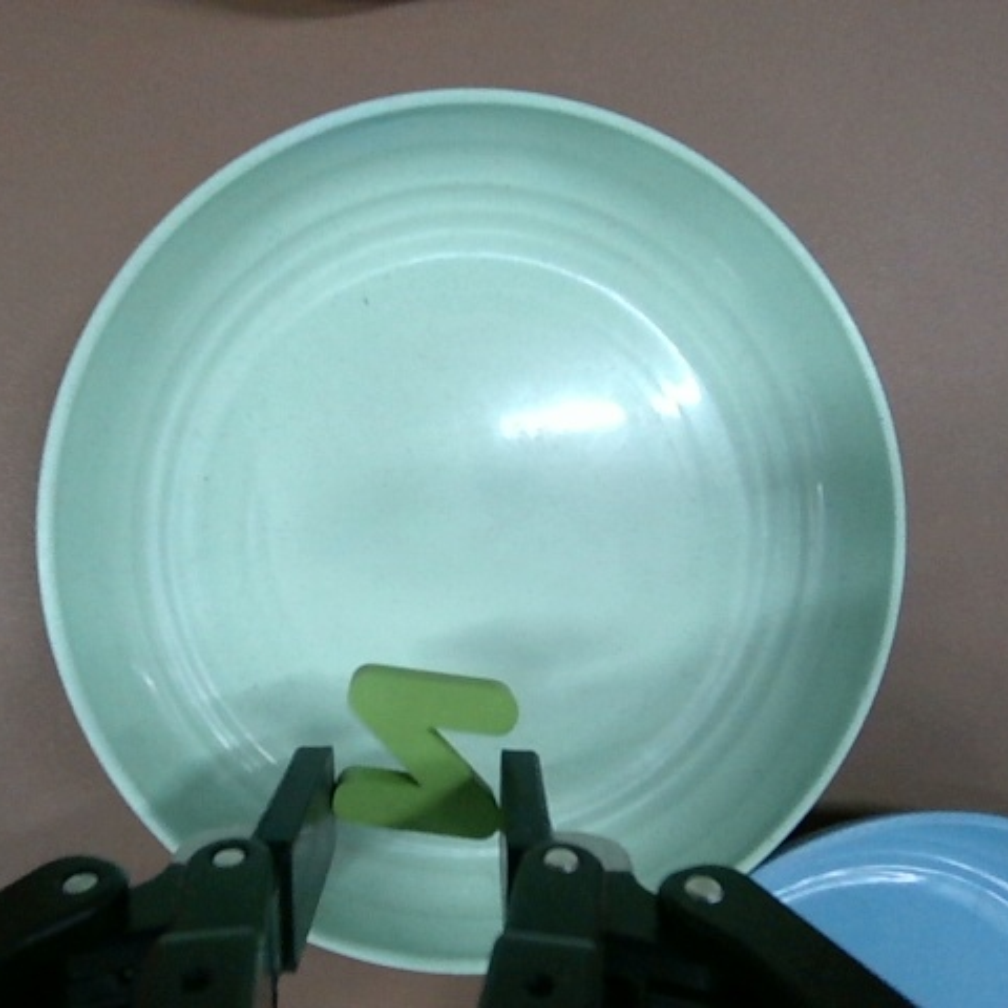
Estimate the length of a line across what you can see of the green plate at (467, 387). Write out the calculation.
True span ≈ 19.5 cm
Opposite edges: (48, 446), (904, 511)
Span in pixels = √((904 - 48)² + (511 - 446)²) = 858 px
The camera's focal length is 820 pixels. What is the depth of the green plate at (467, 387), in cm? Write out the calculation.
Distance from the camera = focal length · true span / span in pixels = 820 · 19.5 / 858 = 18.6 cm
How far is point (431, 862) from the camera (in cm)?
19.3
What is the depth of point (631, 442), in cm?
21.0
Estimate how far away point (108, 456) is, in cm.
17.7
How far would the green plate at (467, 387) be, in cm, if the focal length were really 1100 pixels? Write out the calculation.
Distance from the camera = focal length · true span / span in pixels = 1100 · 19.5 / 858 = 25.0 cm
